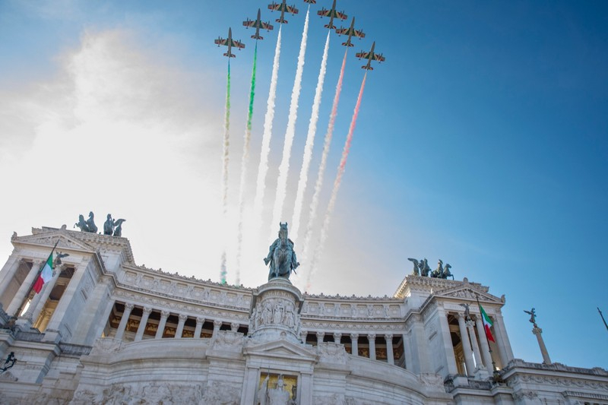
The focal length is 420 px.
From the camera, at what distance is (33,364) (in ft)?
122

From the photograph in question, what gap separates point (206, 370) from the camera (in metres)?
22.3

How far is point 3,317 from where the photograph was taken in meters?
39.1

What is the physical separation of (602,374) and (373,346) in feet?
88.3

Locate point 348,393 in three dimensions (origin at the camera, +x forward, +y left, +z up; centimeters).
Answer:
(2283, -240, -1032)

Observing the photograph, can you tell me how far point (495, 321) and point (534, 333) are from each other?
11.1 meters

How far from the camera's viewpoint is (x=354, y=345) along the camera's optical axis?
2322 inches

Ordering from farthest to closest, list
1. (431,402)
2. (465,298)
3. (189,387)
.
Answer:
(465,298) → (431,402) → (189,387)

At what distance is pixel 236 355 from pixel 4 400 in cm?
1281

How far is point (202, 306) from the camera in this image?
60.5 meters

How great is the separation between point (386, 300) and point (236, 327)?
22135 mm

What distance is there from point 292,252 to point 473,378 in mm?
22778

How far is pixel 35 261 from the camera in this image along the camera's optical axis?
161ft

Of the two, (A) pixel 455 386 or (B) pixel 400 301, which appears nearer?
(A) pixel 455 386

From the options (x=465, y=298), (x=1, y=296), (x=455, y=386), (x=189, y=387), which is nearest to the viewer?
(x=189, y=387)

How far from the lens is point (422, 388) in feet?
84.7

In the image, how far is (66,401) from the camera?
2245cm

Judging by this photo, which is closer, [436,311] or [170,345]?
[170,345]

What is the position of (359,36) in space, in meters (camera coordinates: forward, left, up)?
(58.28, -7.69, 22.80)

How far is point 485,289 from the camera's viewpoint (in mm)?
58844

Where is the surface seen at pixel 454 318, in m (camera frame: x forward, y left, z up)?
(54.53, -19.33, -14.97)

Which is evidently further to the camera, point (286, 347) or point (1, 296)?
point (1, 296)

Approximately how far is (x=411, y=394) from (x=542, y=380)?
65.7ft
